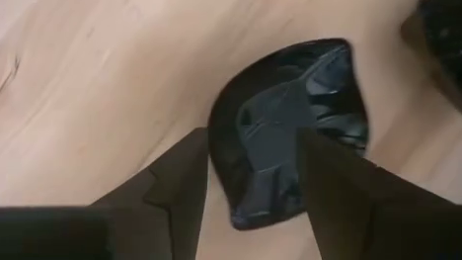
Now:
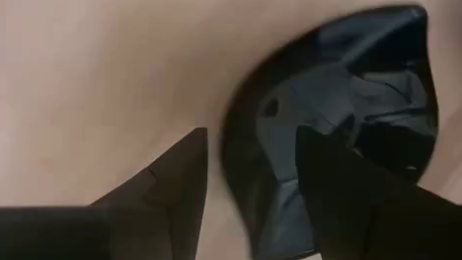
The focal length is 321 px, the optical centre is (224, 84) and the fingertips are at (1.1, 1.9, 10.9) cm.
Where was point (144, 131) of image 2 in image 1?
[154, 129]
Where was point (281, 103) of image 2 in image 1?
[253, 111]
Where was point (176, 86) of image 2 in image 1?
[177, 96]
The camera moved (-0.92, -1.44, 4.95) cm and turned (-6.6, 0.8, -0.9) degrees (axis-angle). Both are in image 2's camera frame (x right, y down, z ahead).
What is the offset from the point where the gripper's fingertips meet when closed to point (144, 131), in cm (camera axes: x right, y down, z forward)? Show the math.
Match in image 1: (154, 129)
Lens distortion: small
Corrected for the turn = (154, 129) rotated by (6.6, -0.8, 0.9) degrees = (150, 91)
Disparity in y = 91 − 131 = -40 px
Pixels from centre = 91 − 84 = 7 px
Depth = (focal length × move down − pixels from centre × move ahead) / disparity = (321 × (-1.44) − 7 × 4.95) / (-40) = (-462.24 − 34.65) / (-40) = -496.89 / (-40) = 12.4 cm
Right of the camera = (x − centre x) × depth / focal length = (144 − 224) × 12.4 / 321 = -3.1 cm
Down from the camera = (y − centre y) × depth / focal length = (131 − 84) × 12.4 / 321 = 1.8 cm
From the fingertips = (right, down, depth) − fingertips = (-3.1, 1.8, 12.4) − (1.1, 1.9, 10.9) = (-4.2, -0.1, 1.5) cm
Is that point where the fingertips would close? maybe
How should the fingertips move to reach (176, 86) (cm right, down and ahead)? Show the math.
Match in image 1: (177, 96)
Lens distortion: small
Corrected for the turn = (177, 96) rotated by (6.6, -0.8, 0.9) degrees = (172, 58)
Disparity in y = 58 − 86 = -28 px
Pixels from centre = 58 − 84 = -26 px
Depth = (focal length × move down − pixels from centre × move ahead) / disparity = (321 × (-1.44) − (-26) × 4.95) / (-28) = (-462.24 − (-128.7)) / (-28) = -333.54 / (-28) = 11.9 cm
Right of the camera = (x − centre x) × depth / focal length = (176 − 224) × 11.9 / 321 = -1.8 cm
Down from the camera = (y − centre y) × depth / focal length = (86 − 84) × 11.9 / 321 = 0.1 cm
From the fingertips = (right, down, depth) − fingertips = (-1.8, 0.1, 11.9) − (1.1, 1.9, 10.9) = (-2.9, -1.8, 1.0) cm
Is that point where the fingertips would close? no
